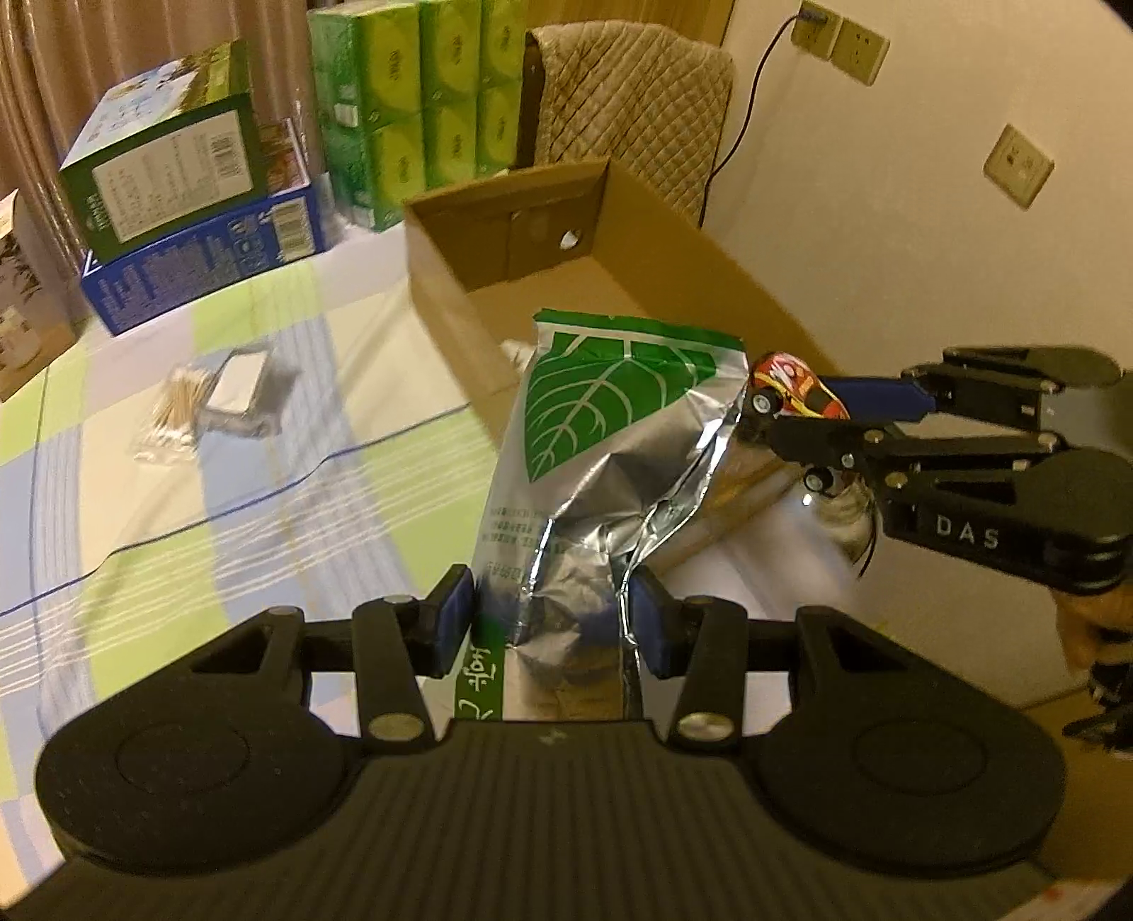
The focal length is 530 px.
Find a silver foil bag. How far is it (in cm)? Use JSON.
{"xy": [627, 407], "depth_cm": 14.9}
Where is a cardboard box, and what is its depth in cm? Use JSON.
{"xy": [167, 151], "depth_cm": 32.9}
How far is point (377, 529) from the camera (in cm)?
38.2
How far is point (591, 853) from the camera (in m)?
0.041
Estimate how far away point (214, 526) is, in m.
0.359
